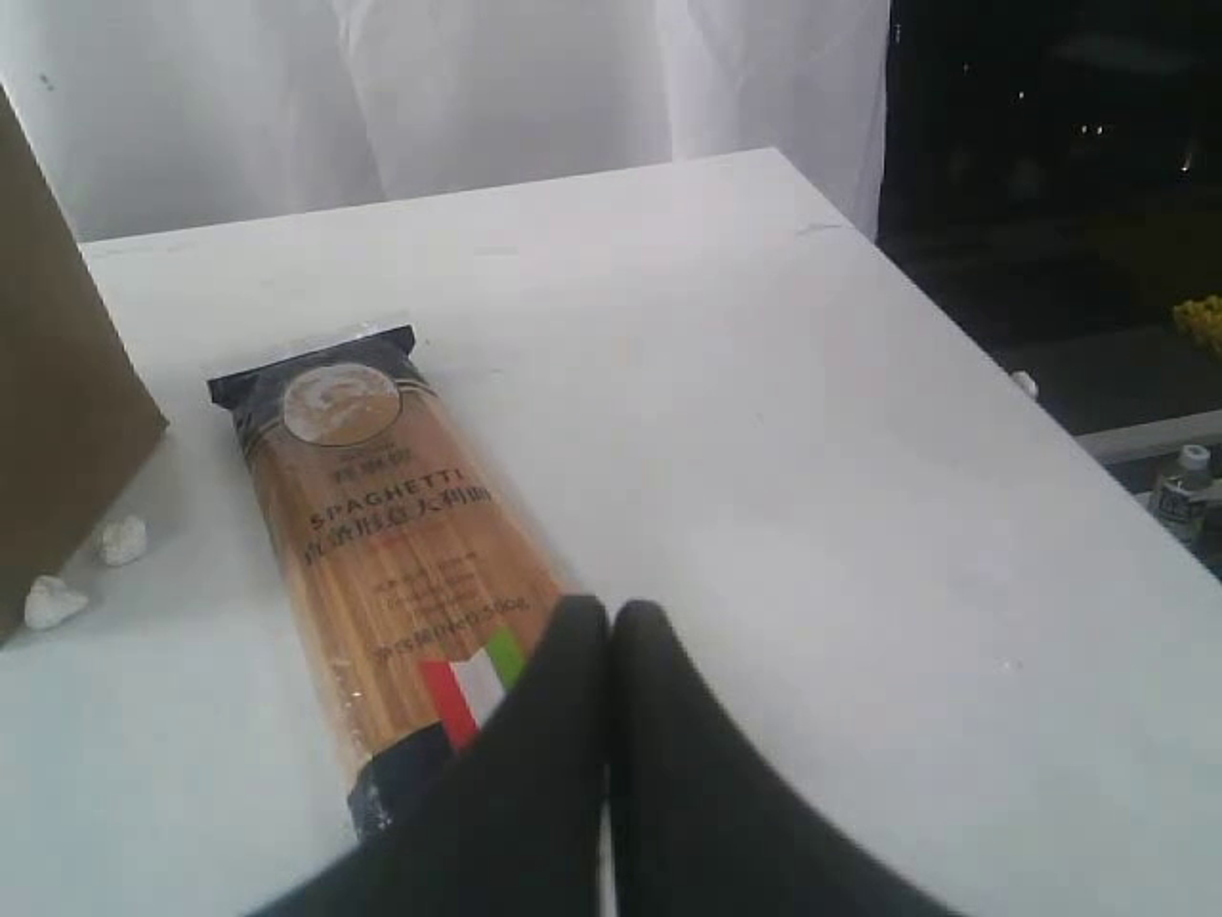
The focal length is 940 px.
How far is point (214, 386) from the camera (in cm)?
45.5
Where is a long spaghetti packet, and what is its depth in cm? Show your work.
Location: (422, 587)
Opposite edges: (292, 606), (522, 528)
Size in pixels = √((522 - 292)² + (606 - 528)²) = 243 px
True size ≈ 8.6 cm
Depth = focal length · true size / size in pixels = 940 · 8.6 / 243 = 33.3 cm
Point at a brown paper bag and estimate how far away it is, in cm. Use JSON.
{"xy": [83, 421], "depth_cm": 40.4}
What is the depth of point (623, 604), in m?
0.35
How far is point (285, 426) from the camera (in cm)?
40.9
